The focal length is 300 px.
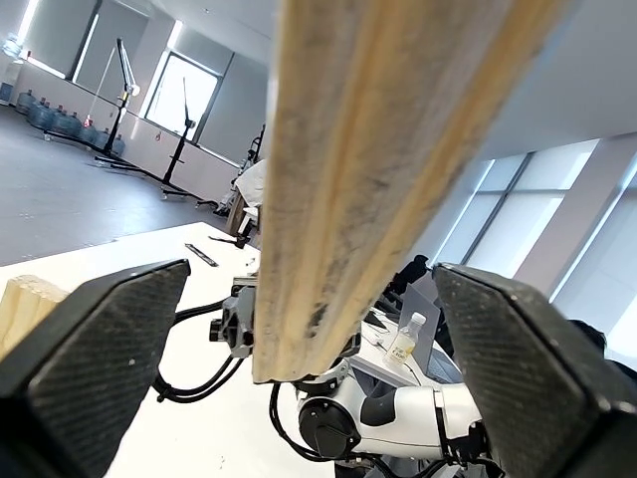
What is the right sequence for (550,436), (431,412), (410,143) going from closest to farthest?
(550,436)
(410,143)
(431,412)

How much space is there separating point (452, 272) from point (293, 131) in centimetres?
5.8

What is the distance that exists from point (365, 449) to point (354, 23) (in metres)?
0.426

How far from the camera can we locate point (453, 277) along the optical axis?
0.279ft

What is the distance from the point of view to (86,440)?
55 mm

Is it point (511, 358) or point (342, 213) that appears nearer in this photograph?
point (511, 358)

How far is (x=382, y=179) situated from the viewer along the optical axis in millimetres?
79

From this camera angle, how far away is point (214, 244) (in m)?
1.278

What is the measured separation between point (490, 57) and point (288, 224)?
0.063m

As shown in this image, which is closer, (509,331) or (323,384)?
(509,331)

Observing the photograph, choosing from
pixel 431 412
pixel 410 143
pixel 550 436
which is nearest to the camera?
pixel 550 436

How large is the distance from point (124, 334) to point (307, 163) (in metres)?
0.057

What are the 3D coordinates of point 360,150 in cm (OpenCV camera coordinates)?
(1.0, -2.5, 7.3)

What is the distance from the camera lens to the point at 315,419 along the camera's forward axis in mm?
358

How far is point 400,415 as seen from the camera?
35.9cm

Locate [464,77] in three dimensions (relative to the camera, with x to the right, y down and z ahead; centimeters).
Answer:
(3.4, -4.1, 6.9)

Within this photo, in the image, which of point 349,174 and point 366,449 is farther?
point 366,449

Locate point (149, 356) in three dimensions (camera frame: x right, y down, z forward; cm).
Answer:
(-4.5, 2.7, 8.0)

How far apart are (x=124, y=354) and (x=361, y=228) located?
0.068 metres

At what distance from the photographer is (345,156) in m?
0.073

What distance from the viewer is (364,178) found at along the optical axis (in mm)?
78

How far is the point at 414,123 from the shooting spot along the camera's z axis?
0.228 ft

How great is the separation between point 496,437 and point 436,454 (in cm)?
34.8
